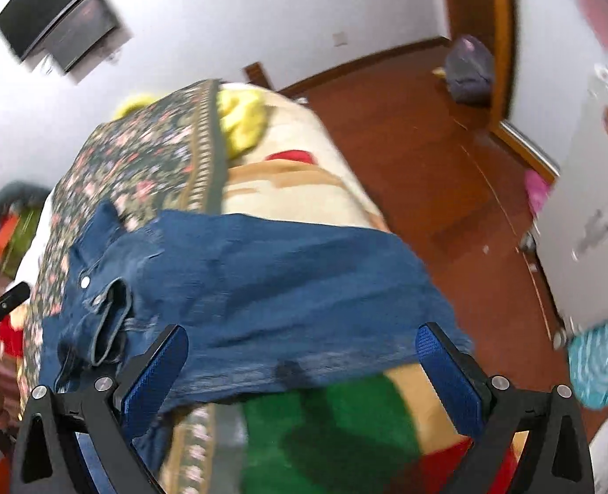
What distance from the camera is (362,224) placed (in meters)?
0.28

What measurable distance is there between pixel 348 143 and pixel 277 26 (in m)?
0.86

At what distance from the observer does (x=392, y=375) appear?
160 mm

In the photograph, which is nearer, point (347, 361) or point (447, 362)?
point (447, 362)

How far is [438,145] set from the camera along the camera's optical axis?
983mm

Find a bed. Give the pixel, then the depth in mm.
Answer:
(281,194), 299 mm

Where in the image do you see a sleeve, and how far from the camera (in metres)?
(107, 327), 0.238 metres

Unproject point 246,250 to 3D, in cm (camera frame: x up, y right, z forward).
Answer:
(-0.3, -4.6, 21.5)

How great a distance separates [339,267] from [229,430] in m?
0.15

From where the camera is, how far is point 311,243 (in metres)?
0.22

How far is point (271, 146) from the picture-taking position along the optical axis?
1.487ft

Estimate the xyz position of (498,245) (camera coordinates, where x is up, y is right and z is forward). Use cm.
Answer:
(0.3, 62.8, 71.2)

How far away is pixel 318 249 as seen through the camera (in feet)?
0.71

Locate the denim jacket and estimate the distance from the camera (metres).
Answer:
(281, 282), 0.205 metres

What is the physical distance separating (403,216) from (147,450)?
92.2 cm

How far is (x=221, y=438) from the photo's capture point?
0.16 metres

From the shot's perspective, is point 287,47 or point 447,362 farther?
point 287,47

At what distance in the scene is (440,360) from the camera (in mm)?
86

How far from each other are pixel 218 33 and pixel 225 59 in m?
0.17
